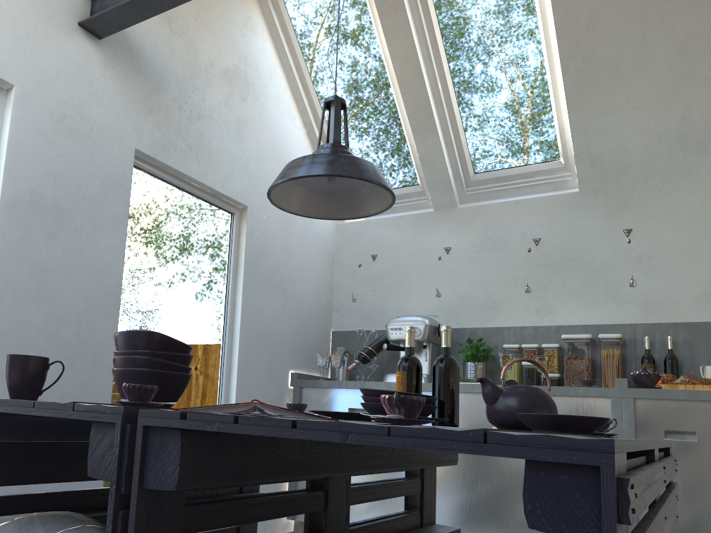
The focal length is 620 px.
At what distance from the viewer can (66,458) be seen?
1.79 meters

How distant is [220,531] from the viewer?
2.40 m

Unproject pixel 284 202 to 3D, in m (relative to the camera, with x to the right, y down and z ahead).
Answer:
(-0.25, -0.23, 2.21)

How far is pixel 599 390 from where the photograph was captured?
3.40 meters

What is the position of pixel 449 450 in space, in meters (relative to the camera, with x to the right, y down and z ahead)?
(0.12, 0.24, 0.80)

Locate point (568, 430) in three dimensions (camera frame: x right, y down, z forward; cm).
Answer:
(53, 41, 159)

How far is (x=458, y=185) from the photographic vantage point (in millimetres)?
4634

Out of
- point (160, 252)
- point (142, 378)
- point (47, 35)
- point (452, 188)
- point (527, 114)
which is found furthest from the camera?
point (452, 188)

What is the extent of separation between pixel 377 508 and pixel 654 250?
2.32 meters

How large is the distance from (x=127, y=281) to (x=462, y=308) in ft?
7.70

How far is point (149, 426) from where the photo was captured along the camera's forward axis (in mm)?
1058

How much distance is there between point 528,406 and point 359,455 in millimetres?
556

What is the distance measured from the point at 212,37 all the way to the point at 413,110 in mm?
1399

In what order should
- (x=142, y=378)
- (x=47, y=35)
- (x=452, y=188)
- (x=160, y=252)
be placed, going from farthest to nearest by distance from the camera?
(x=452, y=188)
(x=160, y=252)
(x=47, y=35)
(x=142, y=378)

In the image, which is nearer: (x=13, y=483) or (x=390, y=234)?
(x=13, y=483)

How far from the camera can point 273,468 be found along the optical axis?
4.11 ft

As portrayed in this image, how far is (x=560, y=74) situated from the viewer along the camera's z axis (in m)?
4.01

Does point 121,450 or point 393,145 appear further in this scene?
point 393,145

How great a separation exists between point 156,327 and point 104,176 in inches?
33.5

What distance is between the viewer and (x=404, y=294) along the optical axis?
15.3 feet

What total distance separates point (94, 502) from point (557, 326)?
3121mm

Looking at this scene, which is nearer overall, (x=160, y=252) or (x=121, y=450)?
(x=121, y=450)

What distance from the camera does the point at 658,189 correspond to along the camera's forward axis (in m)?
4.07
